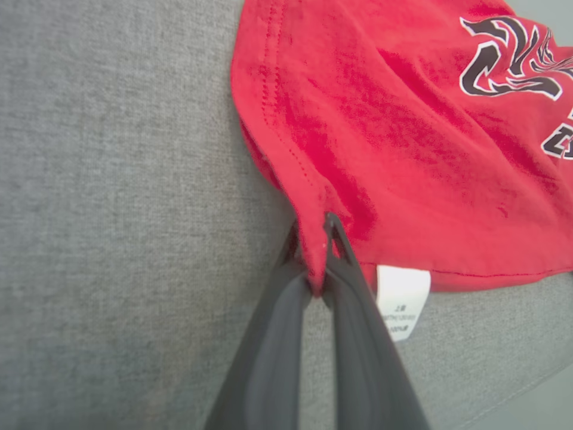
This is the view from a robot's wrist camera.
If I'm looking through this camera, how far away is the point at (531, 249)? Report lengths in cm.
approximately 16.9 cm
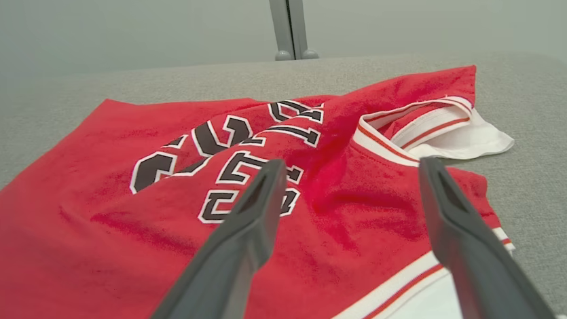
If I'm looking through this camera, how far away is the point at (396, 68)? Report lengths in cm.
approximately 42.6 cm
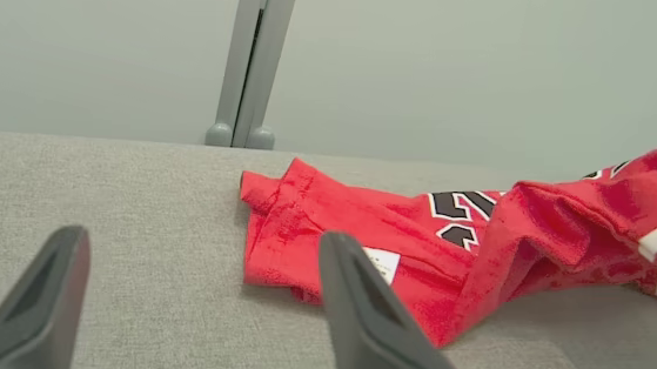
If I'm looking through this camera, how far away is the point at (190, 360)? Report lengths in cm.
approximately 25.8 cm
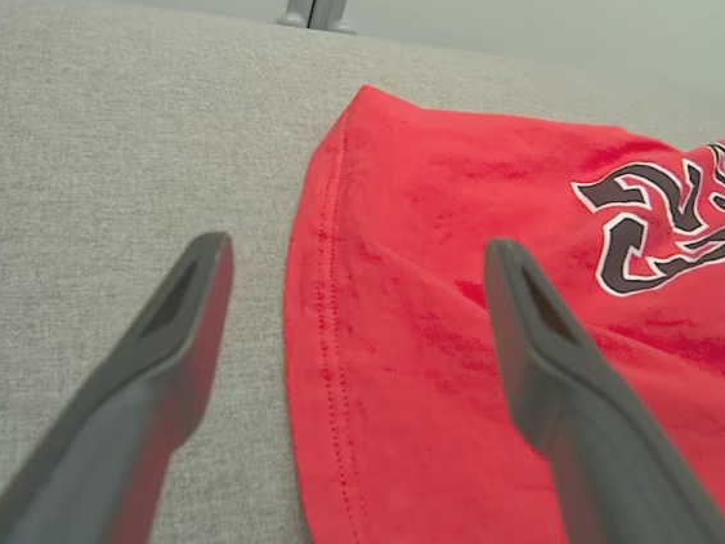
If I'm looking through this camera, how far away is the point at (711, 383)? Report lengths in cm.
approximately 23.5 cm
